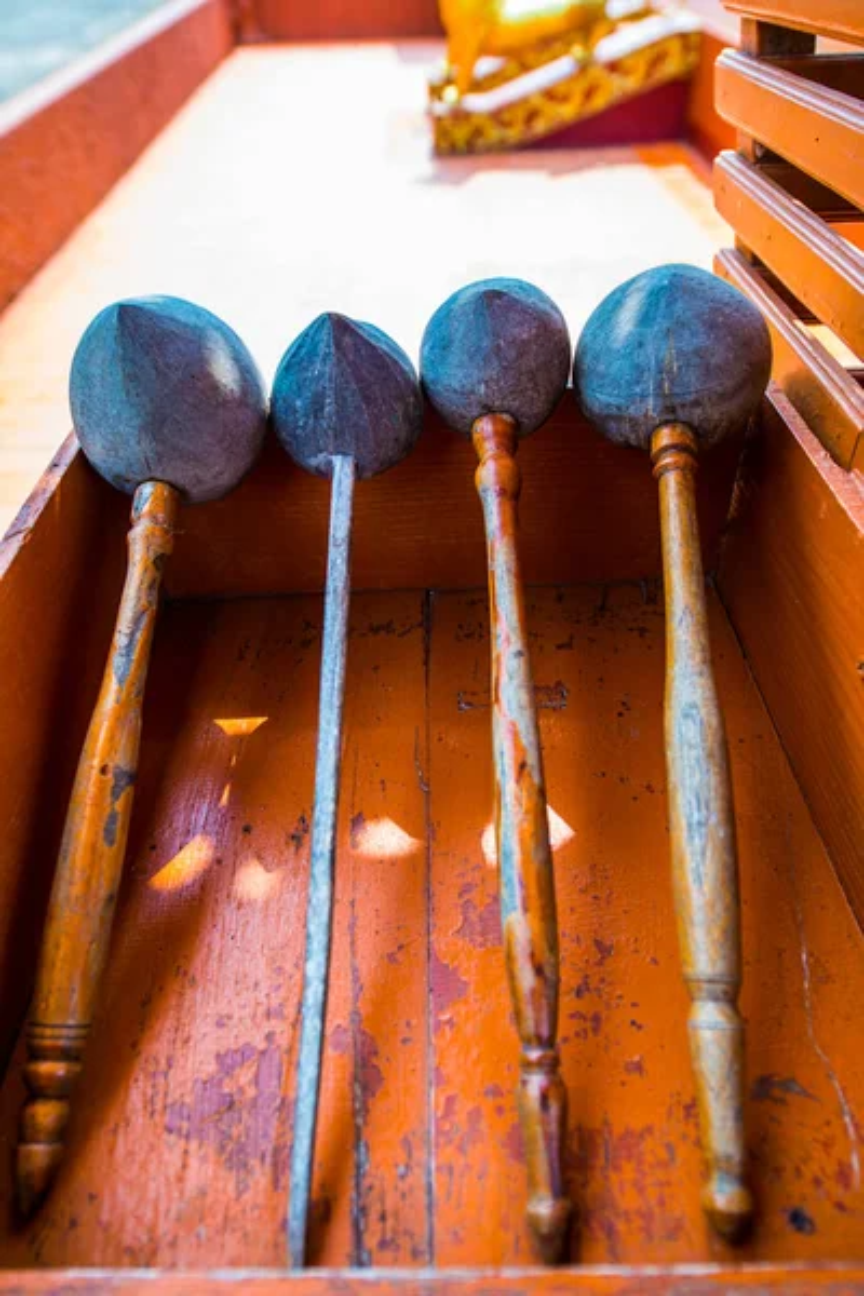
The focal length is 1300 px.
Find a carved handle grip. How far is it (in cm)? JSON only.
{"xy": [525, 843], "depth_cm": 55.9}
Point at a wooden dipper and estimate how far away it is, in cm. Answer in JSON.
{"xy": [670, 413], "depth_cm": 65.4}
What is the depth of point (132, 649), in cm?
63.1
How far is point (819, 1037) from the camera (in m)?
0.571
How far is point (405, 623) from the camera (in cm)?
78.1
